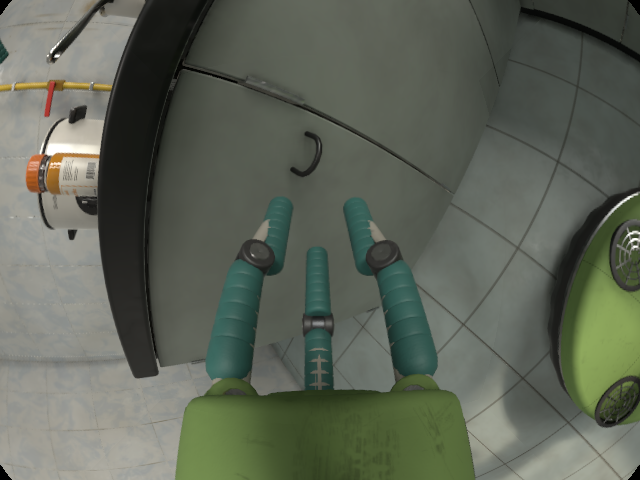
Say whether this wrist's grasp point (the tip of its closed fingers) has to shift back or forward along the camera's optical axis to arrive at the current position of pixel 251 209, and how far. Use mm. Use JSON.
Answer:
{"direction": "forward", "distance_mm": 104}

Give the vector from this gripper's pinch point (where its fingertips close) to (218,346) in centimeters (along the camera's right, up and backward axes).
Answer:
(-2.7, -3.1, 7.4)

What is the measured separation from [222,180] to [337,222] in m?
0.177

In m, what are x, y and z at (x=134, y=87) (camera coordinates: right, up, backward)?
(-0.123, 0.101, -0.098)

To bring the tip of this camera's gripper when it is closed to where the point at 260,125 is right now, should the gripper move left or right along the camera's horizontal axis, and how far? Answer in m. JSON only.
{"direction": "left", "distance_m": 0.052}

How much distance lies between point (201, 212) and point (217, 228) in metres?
0.026

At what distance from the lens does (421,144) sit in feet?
1.143

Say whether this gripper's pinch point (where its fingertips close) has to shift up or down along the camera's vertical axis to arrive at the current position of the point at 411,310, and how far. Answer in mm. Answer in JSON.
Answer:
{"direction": "down", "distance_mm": 24}

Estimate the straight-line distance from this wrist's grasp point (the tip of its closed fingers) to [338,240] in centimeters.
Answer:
22.7

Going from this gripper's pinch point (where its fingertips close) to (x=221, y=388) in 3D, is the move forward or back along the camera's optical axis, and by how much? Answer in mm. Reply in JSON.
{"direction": "back", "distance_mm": 84}

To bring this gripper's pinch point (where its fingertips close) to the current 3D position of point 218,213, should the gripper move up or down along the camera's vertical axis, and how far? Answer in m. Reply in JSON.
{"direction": "up", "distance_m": 0.023}

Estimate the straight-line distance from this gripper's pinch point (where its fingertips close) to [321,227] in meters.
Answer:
0.186

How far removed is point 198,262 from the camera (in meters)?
0.227

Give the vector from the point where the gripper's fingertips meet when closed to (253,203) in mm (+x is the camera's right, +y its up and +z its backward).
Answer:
(-67, 35, -101)

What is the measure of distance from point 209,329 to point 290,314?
0.147 m

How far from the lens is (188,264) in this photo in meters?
0.220

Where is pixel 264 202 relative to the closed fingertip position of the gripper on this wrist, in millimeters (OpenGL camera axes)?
(-57, 37, -109)

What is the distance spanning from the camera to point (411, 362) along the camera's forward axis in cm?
5.5

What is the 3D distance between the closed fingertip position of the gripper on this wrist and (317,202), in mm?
161

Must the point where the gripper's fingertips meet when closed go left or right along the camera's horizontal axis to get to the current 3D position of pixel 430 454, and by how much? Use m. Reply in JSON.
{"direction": "right", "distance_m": 0.020}
